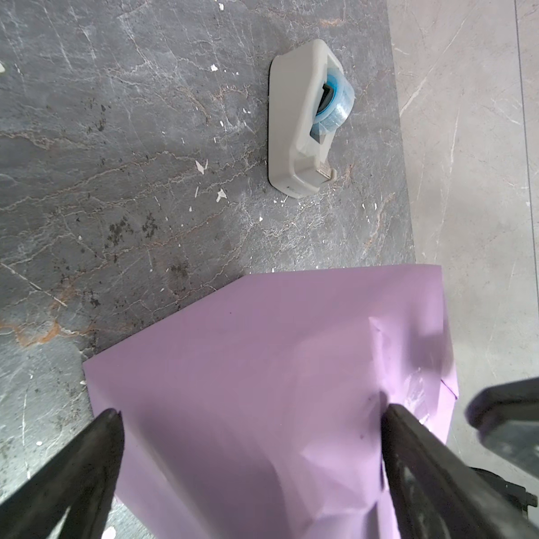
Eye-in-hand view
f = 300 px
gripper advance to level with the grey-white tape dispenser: 8.2 inches
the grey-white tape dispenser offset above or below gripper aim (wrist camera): up: 2.6 inches
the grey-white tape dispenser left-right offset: right: 1.8 inches
